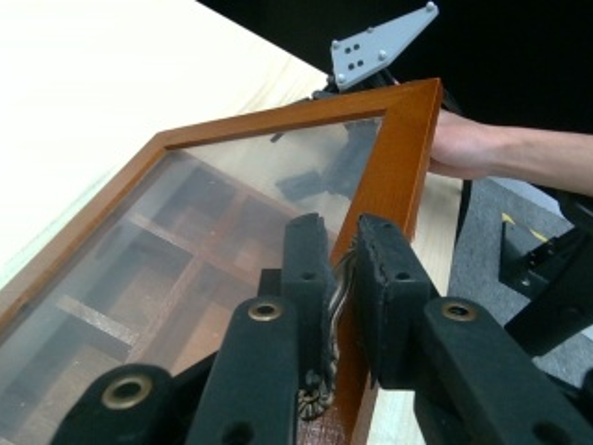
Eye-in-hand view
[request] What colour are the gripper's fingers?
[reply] Black
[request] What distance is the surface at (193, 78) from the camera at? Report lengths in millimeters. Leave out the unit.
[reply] 424
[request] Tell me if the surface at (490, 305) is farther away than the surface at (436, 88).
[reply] Yes.
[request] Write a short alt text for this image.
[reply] A robot gripper holds the metal fitting on a clear-topped wooden compartment box while a person's hand rests at its far corner.
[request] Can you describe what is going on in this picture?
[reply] A dark robot gripper is closed around a metal fitting on the edge of a wooden box with a clear panel in its lid. The box has divided compartments inside and rests on a pale wooden surface. A person's hand is at the far corner of the box, with other equipment and a grey floor beyond.
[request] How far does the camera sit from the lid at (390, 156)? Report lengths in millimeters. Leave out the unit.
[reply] 182
